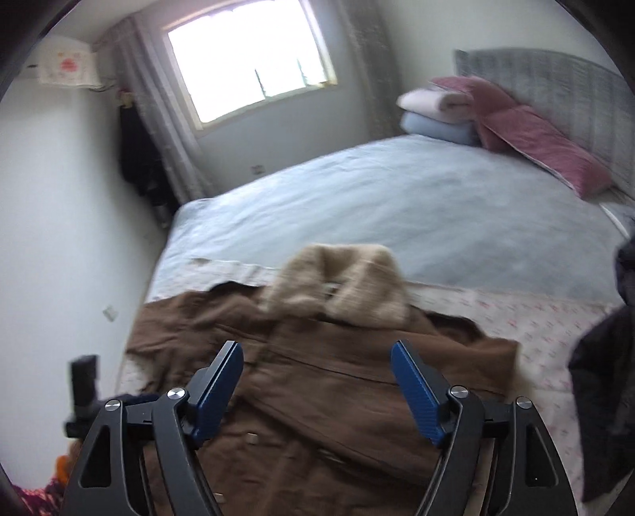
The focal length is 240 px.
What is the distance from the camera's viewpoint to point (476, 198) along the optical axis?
23.06 inches

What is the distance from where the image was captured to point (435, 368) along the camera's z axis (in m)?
0.264

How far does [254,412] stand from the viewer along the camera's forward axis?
0.300 metres

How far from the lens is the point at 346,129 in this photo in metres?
1.988

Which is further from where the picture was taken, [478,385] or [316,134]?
[316,134]

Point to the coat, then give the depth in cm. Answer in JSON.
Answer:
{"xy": [337, 381], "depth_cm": 29.5}

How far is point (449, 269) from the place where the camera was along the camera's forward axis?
419 mm

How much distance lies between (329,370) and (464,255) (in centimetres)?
35.4

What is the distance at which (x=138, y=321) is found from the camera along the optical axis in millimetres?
518

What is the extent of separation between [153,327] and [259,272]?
0.966 feet

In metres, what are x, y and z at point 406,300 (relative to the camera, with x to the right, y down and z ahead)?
(0.129, 0.031, 0.340)

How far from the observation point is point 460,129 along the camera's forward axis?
3.066 feet

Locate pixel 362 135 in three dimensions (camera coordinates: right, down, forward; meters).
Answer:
(0.436, -1.387, 2.052)

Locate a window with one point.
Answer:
(249,55)

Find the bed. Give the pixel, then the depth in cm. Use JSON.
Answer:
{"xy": [377, 198], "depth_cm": 71.1}

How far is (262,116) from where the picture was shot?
5.763 feet

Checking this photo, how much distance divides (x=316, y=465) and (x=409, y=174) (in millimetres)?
899

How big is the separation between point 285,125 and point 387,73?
1.130m

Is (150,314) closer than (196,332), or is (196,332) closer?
(196,332)

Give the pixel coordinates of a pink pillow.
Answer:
[535, 134]

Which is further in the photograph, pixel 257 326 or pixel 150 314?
pixel 150 314
